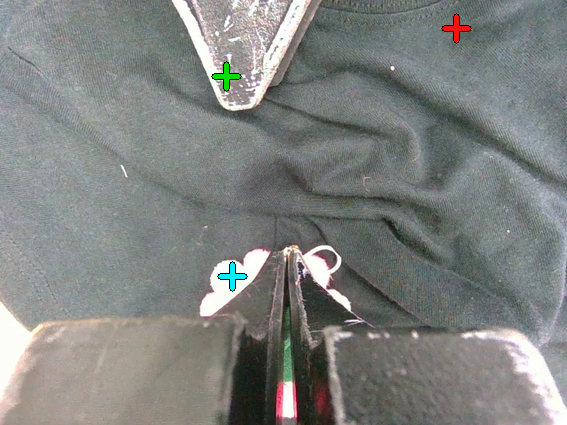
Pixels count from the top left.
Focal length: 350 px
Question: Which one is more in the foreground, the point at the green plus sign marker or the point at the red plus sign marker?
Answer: point at the green plus sign marker

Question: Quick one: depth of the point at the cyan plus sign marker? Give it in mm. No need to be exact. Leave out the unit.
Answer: 147

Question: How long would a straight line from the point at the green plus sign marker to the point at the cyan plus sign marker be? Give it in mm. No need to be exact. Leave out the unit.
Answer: 80

